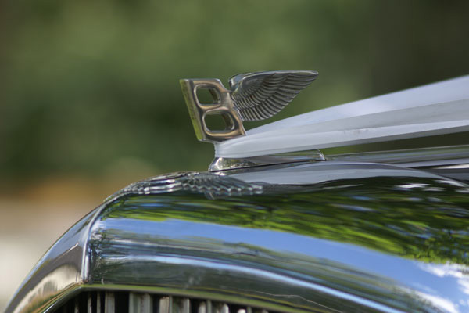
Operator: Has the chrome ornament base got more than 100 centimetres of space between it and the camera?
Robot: no
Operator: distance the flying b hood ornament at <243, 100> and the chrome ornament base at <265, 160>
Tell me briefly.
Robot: Roughly 6.0 centimetres in a straight line.
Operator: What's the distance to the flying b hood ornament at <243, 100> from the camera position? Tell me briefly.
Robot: Close to 73.9 centimetres.
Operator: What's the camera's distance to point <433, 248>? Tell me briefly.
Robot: The depth is 56.1 centimetres.
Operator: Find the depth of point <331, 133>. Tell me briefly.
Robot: Approximately 70.7 centimetres.
